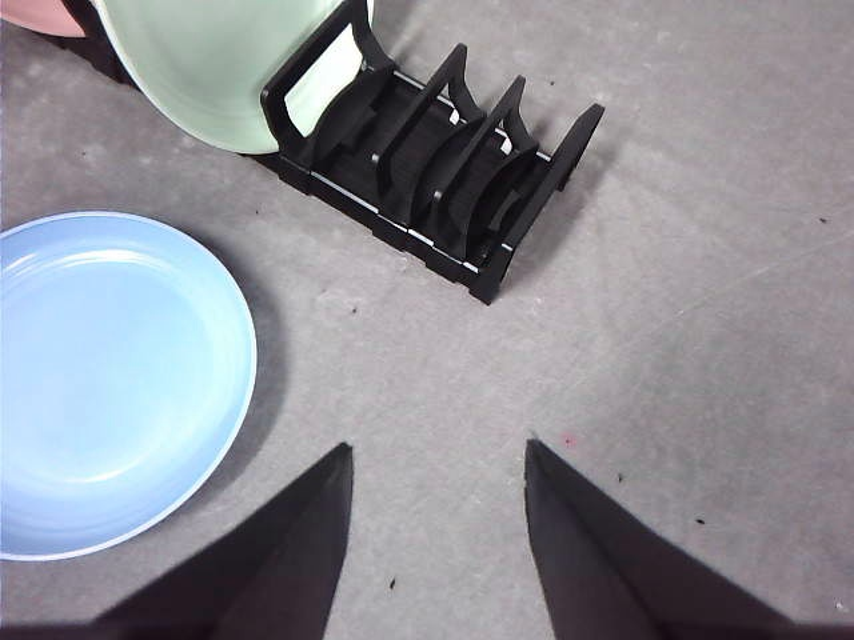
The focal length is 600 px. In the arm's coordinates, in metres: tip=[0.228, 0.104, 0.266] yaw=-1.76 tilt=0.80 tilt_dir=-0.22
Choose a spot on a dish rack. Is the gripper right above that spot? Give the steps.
Dish rack: at (449, 180)
Spot straight below the gripper: (420, 548)
Offset right in the image ~ 0.011 m
Offset up in the image ~ 0.192 m
Image right, in the arm's axes = (cos(yaw), sin(yaw)) = (cos(-1.76), sin(-1.76)) = (-0.188, -0.982)
Image up, in the arm's axes = (-sin(yaw), cos(yaw)) = (0.982, -0.188)
Move = offset right * image right + offset up * image up = 0.011 * (-0.188, -0.982) + 0.192 * (0.982, -0.188) = (0.186, -0.047) m
Goal = tip + move = (0.228, 0.104) + (0.186, -0.047) = (0.414, 0.057) m
Length of the move = sqrt(0.186**2 + (-0.047)**2) = 0.192 m
Lined up (within 0.02 m)? 0.192 >= 0.02, so no
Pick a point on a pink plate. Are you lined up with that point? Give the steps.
Pink plate: at (36, 20)
Spot straight below the gripper: (420, 548)
Offset right in the image ~ -0.255 m
Offset up in the image ~ 0.311 m
Image right, in the arm's axes = (cos(yaw), sin(yaw)) = (cos(-1.76), sin(-1.76)) = (-0.188, -0.982)
Image up, in the arm's axes = (-sin(yaw), cos(yaw)) = (0.982, -0.188)
Move = offset right * image right + offset up * image up = -0.255 * (-0.188, -0.982) + 0.311 * (0.982, -0.188) = (0.353, 0.192) m
Goal = tip + move = (0.228, 0.104) + (0.353, 0.192) = (0.581, 0.296) m
Length of the move = sqrt(0.353**2 + 0.192**2) = 0.402 m
Lined up (within 0.02 m)? 0.402 >= 0.02, so no
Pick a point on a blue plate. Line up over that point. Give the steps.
Blue plate: at (128, 360)
Spot straight below the gripper: (420, 548)
Offset right in the image ~ -0.175 m
Offset up in the image ~ 0.103 m
Image right, in the arm's axes = (cos(yaw), sin(yaw)) = (cos(-1.76), sin(-1.76)) = (-0.188, -0.982)
Image up, in the arm's axes = (-sin(yaw), cos(yaw)) = (0.982, -0.188)
Move = offset right * image right + offset up * image up = -0.175 * (-0.188, -0.982) + 0.103 * (0.982, -0.188) = (0.134, 0.152) m
Goal = tip + move = (0.228, 0.104) + (0.134, 0.152) = (0.362, 0.256) m
Length of the move = sqrt(0.134**2 + 0.152**2) = 0.203 m
Lined up to begin with (within 0.02 m)? 0.203 >= 0.02, so no
